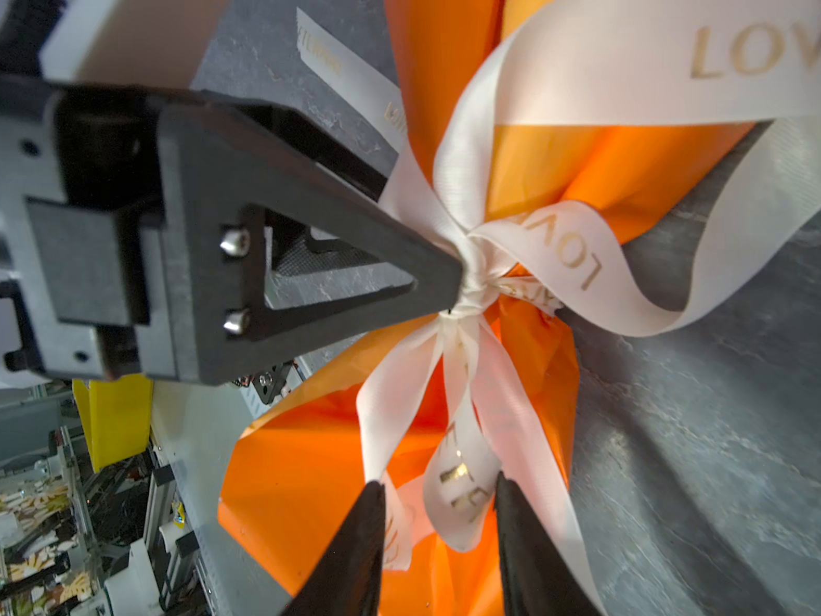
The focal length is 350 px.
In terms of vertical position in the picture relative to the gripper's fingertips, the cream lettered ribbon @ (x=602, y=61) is further up.
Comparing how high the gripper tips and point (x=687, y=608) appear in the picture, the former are higher.
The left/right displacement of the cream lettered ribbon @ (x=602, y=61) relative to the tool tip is 3.6cm right.
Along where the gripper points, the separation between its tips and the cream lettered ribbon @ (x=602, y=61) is 2.7cm.
